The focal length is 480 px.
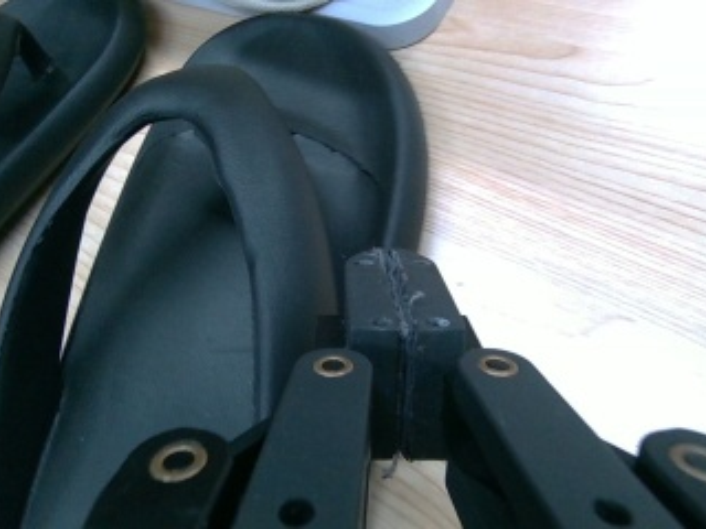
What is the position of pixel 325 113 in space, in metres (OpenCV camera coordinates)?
(-0.011, -0.060, 0.191)

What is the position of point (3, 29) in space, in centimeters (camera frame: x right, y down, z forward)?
(-14.3, -9.6, 19.3)

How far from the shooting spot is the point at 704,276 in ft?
0.480

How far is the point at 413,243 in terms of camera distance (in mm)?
165

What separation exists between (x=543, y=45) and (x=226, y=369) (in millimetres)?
175

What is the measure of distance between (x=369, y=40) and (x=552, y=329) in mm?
128

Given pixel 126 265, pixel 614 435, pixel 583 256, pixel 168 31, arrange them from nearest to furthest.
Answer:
pixel 614 435, pixel 583 256, pixel 126 265, pixel 168 31

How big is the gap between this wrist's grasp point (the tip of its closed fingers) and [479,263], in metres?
0.061

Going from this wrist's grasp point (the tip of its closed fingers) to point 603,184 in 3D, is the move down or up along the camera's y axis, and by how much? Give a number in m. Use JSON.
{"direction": "up", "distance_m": 0.034}

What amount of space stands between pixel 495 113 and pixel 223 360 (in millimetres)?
136

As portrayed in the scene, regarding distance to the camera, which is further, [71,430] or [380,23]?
[380,23]

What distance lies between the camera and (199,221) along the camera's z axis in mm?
189

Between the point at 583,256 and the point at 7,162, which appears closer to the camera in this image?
the point at 583,256

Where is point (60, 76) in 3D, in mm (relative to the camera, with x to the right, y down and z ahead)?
(-134, -87, 217)

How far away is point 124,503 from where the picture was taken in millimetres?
49

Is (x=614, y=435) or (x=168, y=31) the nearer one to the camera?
(x=614, y=435)

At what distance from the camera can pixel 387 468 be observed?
14.3cm

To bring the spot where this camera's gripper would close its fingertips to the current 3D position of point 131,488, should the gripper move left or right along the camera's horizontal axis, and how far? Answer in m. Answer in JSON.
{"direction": "left", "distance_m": 0.031}

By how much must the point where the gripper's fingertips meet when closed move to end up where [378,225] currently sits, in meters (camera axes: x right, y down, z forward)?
(0.001, -0.020, 0.055)

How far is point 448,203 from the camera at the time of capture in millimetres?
173

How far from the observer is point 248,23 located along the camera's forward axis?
208 millimetres

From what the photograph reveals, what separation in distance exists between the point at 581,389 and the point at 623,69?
121 millimetres

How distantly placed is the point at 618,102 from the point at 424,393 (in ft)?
0.491

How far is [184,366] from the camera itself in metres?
0.169

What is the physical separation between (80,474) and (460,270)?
147mm

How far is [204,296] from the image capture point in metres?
0.177

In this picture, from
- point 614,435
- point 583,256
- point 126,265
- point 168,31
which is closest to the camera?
point 614,435
